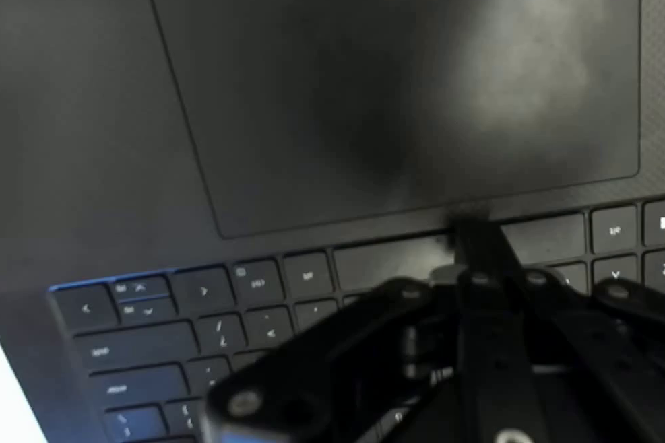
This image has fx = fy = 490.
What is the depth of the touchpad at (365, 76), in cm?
15.3
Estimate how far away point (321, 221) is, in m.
0.170
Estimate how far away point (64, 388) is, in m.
0.190
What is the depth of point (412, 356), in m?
0.123
